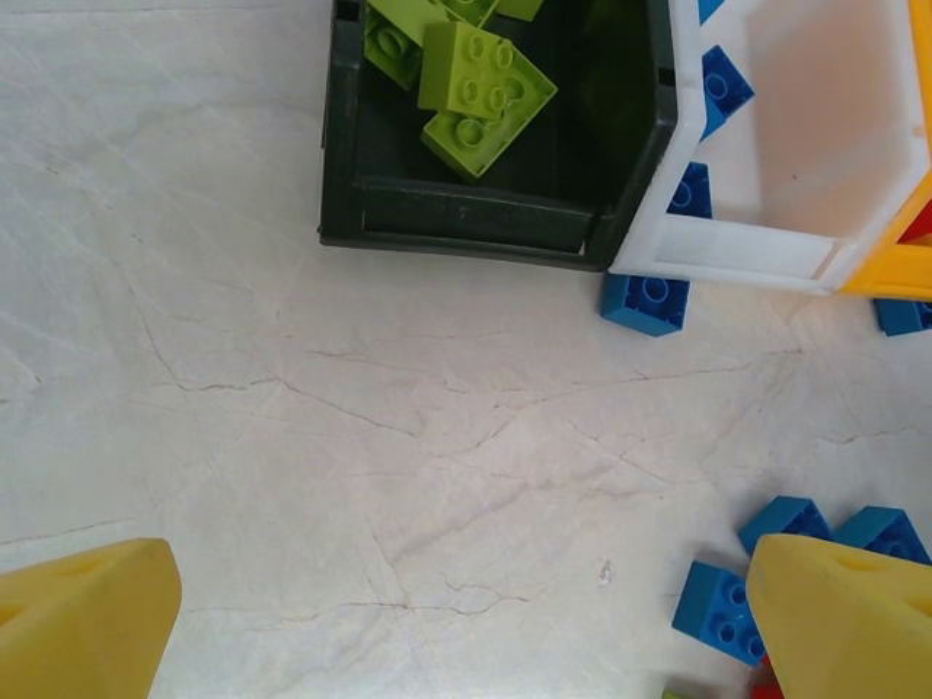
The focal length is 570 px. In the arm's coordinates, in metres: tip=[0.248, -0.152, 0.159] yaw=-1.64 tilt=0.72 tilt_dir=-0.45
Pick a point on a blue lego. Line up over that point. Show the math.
Blue lego: pixel (714, 610)
Going straight down, the gripper lands at: (349, 510)
Offset right in the picture ≈ 0.153 m
Offset up in the picture ≈ -0.046 m
Picture right, in the arm's axes = (cos(yaw), sin(yaw)) = (cos(-1.64), sin(-1.64)) = (-0.069, -0.998)
Picture up, in the arm's axes = (-sin(yaw), cos(yaw)) = (0.998, -0.069)
Move = offset right × picture right + offset up × picture up = 0.153 × (-0.069, -0.998) + (-0.046) × (0.998, -0.069) = (-0.056, -0.150) m
Target = tip + move = (0.248, -0.152) + (-0.056, -0.150) = (0.192, -0.302) m
Distance to move = √((-0.056)² + (-0.150)²) = 0.160 m
Lined up before the move (within 0.02 m)? 0.160 ≥ 0.02, so no
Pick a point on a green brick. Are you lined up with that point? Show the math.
Green brick: pixel (468, 61)
Going straight down, the gripper lands at: (349, 510)
Offset right in the picture ≈ 0.034 m
Offset up in the picture ≈ 0.171 m
Picture right, in the arm's axes = (cos(yaw), sin(yaw)) = (cos(-1.64), sin(-1.64)) = (-0.069, -0.998)
Picture up, in the arm's axes = (-sin(yaw), cos(yaw)) = (0.998, -0.069)
Move = offset right × picture right + offset up × picture up = 0.034 × (-0.069, -0.998) + 0.171 × (0.998, -0.069) = (0.168, -0.046) m
Target = tip + move = (0.248, -0.152) + (0.168, -0.046) = (0.416, -0.198) m
Distance to move = √(0.168² + (-0.046)²) = 0.174 m
Lined up (within 0.02 m)? 0.174 ≥ 0.02, so no
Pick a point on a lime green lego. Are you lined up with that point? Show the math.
Lime green lego: pixel (468, 144)
Going straight down, the gripper lands at: (349, 510)
Offset right in the picture ≈ 0.044 m
Offset up in the picture ≈ 0.152 m
Picture right, in the arm's axes = (cos(yaw), sin(yaw)) = (cos(-1.64), sin(-1.64)) = (-0.069, -0.998)
Picture up, in the arm's axes = (-sin(yaw), cos(yaw)) = (0.998, -0.069)
Move = offset right × picture right + offset up × picture up = 0.044 × (-0.069, -0.998) + 0.152 × (0.998, -0.069) = (0.149, -0.054) m
Target = tip + move = (0.248, -0.152) + (0.149, -0.054) = (0.397, -0.206) m
Distance to move = √(0.149² + (-0.054)²) = 0.158 m
Lined up (within 0.02 m)? 0.158 ≥ 0.02, so no
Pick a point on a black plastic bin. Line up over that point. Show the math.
Black plastic bin: pixel (519, 211)
Going straight down, the gripper lands at: (349, 510)
Offset right in the picture ≈ 0.055 m
Offset up in the picture ≈ 0.111 m
Picture right, in the arm's axes = (cos(yaw), sin(yaw)) = (cos(-1.64), sin(-1.64)) = (-0.069, -0.998)
Picture up, in the arm's axes = (-sin(yaw), cos(yaw)) = (0.998, -0.069)
Move = offset right × picture right + offset up × picture up = 0.055 × (-0.069, -0.998) + 0.111 × (0.998, -0.069) = (0.107, -0.063) m
Target = tip + move = (0.248, -0.152) + (0.107, -0.063) = (0.355, -0.215) m
Distance to move = √(0.107² + (-0.063)²) = 0.124 m
Lined up before the move (within 0.02 m)? 0.124 ≥ 0.02, so no
